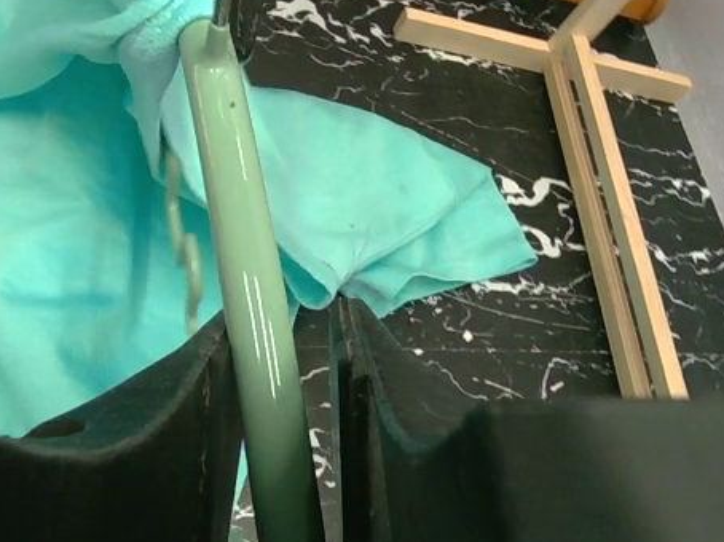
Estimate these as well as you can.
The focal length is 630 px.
Input: Tell me how far it is between the spot at (10, 179) and the spot at (276, 50). (Unit: m) Leave out the unit.
Output: 0.210
Input: Report the point-to-point distance between the spot at (437, 212) and the spot at (696, 112). (Unit: m) Leave out the unit.
Output: 0.322
Input: At what distance from the camera does the spot at (232, 212) appear? (Unit: m) Leave out the unit.
Output: 0.121
